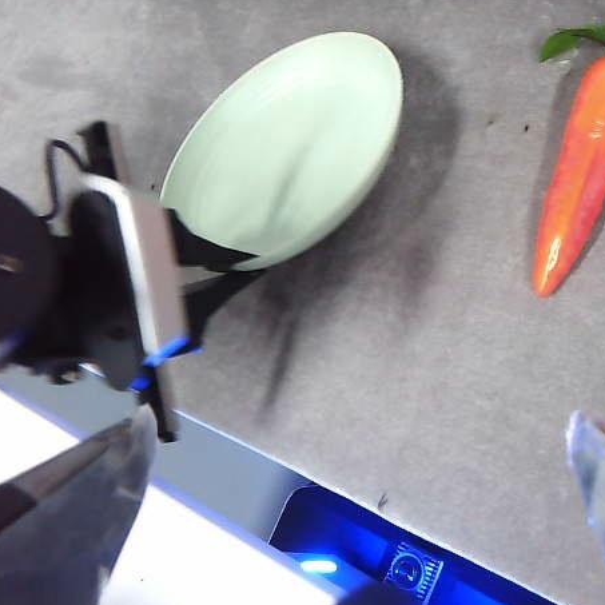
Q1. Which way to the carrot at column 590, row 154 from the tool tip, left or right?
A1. right

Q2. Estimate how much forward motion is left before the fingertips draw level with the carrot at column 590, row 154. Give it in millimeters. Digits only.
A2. 223

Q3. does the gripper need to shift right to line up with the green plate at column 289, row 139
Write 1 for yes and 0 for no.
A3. 0

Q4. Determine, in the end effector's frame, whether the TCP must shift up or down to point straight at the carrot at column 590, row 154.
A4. up

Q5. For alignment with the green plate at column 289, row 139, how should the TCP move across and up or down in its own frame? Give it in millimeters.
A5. 57 to the left and 30 up

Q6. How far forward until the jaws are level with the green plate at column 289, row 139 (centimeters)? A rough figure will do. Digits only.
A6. 34

